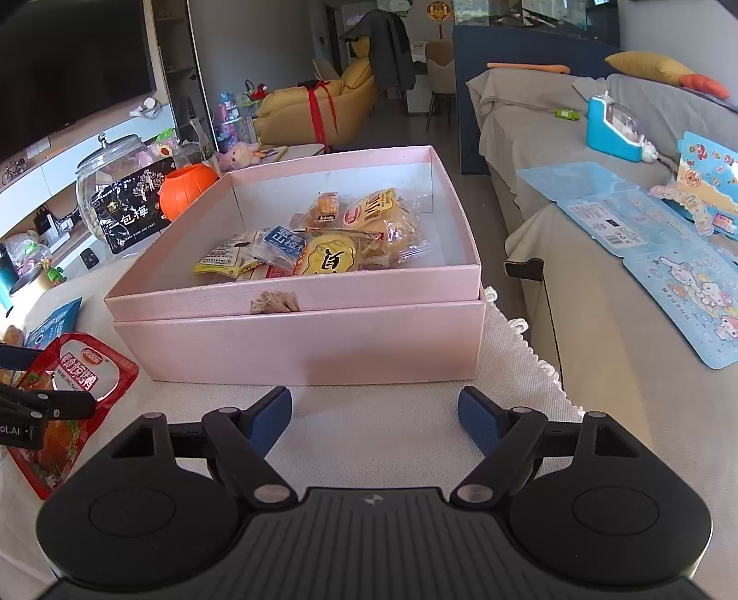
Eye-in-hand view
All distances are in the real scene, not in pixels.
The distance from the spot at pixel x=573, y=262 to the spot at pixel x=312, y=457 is 0.49 m.
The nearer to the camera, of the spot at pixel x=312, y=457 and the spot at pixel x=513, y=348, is the spot at pixel x=312, y=457.
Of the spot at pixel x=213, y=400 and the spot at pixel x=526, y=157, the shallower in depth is the spot at pixel x=213, y=400.
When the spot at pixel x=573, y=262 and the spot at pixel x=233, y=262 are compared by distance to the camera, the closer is the spot at pixel x=233, y=262.
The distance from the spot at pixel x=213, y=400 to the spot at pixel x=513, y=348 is 0.17 m.
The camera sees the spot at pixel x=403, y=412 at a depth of 0.16 m.
